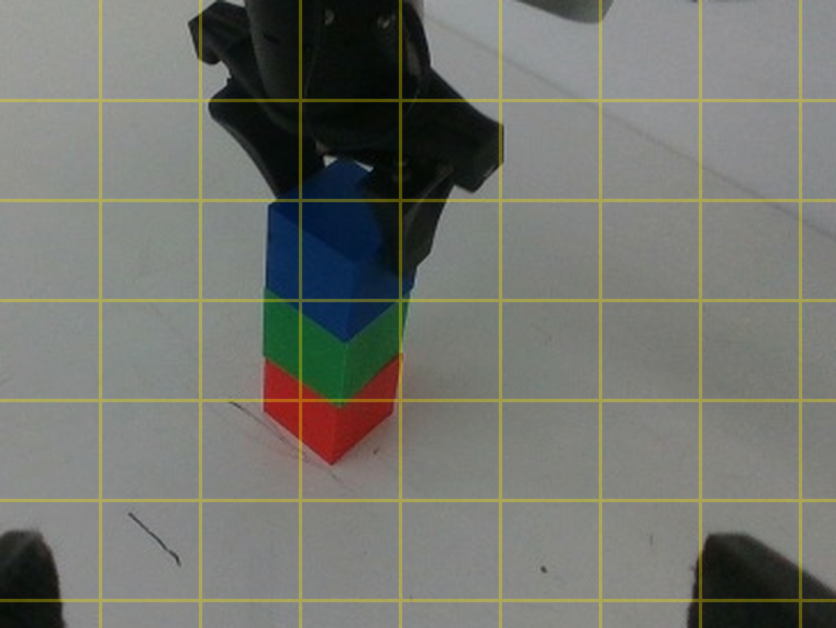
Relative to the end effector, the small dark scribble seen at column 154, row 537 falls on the left.
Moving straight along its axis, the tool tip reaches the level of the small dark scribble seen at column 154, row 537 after thirty-three centimetres.
